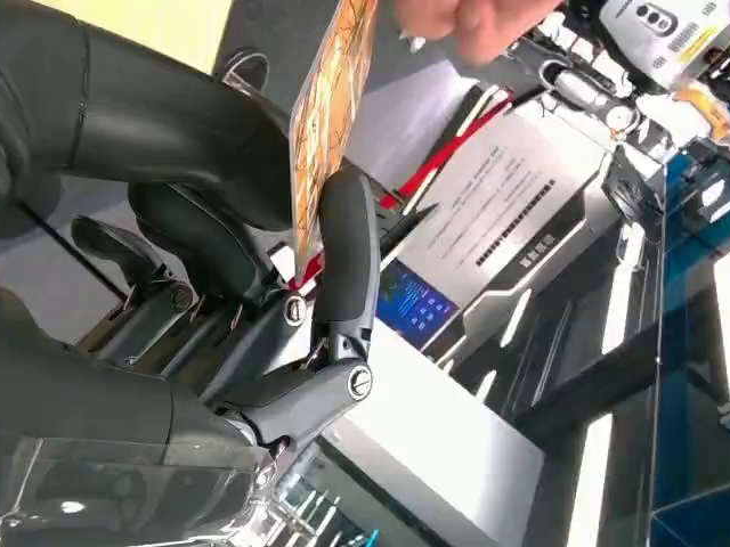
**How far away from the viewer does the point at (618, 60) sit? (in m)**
approximately 1.832 meters

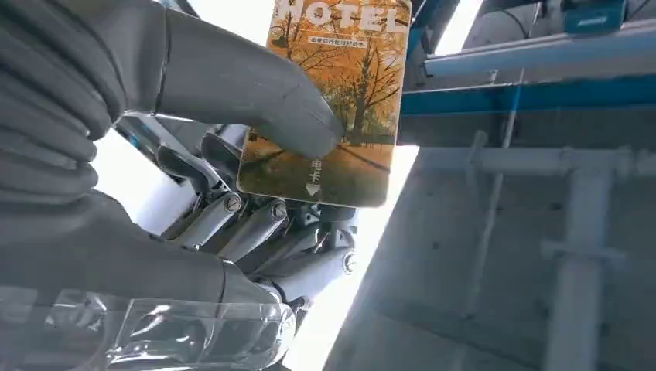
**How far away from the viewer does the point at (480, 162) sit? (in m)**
approximately 2.376 meters

